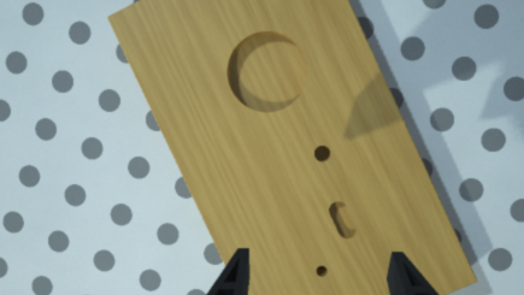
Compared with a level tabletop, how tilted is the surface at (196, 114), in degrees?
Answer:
0
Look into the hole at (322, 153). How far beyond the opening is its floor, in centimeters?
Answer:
0.7
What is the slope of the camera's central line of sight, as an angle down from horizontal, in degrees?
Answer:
82
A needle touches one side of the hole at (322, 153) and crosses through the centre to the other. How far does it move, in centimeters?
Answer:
0.6
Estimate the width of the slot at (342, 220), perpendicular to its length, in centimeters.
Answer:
0.7
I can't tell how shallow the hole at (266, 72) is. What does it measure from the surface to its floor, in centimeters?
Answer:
0.5
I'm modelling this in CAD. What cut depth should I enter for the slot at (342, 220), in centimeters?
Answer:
0.4
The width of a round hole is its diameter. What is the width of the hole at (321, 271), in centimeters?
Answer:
0.5
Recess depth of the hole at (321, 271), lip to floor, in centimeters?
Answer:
0.8
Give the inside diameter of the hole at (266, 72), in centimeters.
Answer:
3.2
